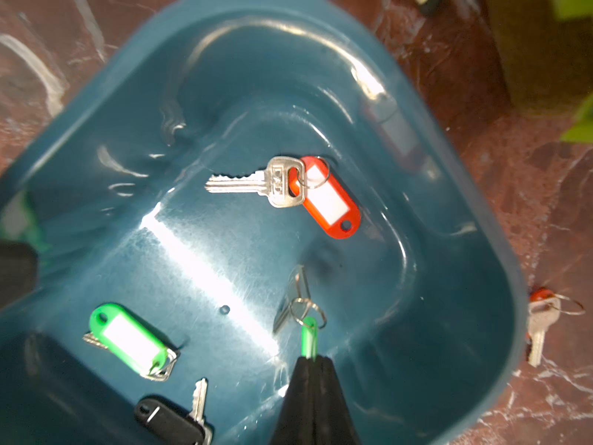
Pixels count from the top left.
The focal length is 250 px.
Say whether the point at (34, 271) sits closer to the lens than the point at (514, 50) does.
Yes.

How far off is the point at (314, 217) from whoever took this picture in inches?
5.4

I want to know how far the point at (90, 17) is from the camera. In inches, please.
4.9

How far is it from the point at (290, 267) over to the point at (314, 217) in inches?
1.2

Tell me how far it is between the point at (49, 139) and the point at (514, 50). In inches, please.
7.2

Say the depth of the point at (290, 267). In inches, please.
5.8

What distance is the point at (49, 139) from the camera at in inches?
2.8

